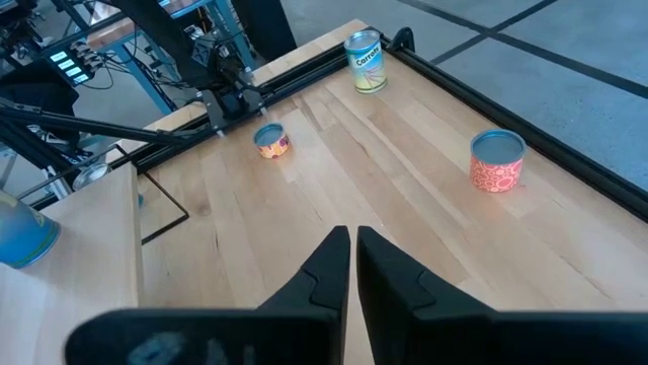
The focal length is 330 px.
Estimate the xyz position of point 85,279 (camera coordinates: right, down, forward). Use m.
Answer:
(-0.260, 0.108, 0.352)

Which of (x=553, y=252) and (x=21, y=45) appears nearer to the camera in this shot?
(x=553, y=252)

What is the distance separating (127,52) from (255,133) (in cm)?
155.9

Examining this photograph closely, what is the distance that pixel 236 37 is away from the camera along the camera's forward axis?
75.05 inches

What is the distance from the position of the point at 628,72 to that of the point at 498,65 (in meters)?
0.595

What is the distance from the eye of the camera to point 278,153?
0.620 m

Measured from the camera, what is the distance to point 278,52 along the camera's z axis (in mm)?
2674

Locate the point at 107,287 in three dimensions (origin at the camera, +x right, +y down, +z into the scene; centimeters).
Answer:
(-22.4, 11.2, 33.6)

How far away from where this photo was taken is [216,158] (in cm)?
67.6

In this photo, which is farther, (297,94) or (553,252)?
(297,94)

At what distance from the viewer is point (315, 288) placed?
6.1 cm

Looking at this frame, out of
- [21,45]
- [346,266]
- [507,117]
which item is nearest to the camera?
[346,266]

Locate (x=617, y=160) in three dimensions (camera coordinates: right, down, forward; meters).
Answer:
(1.229, -0.081, 1.342)

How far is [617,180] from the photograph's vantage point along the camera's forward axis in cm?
38.6

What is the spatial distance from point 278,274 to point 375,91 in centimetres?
40.9

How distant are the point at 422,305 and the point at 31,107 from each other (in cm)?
76.6

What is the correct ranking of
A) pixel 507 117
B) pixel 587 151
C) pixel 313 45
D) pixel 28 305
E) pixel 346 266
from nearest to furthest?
pixel 346 266
pixel 28 305
pixel 507 117
pixel 313 45
pixel 587 151

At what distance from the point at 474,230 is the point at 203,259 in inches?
15.84

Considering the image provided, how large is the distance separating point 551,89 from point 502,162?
1.681 m

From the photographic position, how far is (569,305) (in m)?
0.334

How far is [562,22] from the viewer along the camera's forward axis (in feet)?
6.658

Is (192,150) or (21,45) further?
(21,45)

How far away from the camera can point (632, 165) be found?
51.66 inches
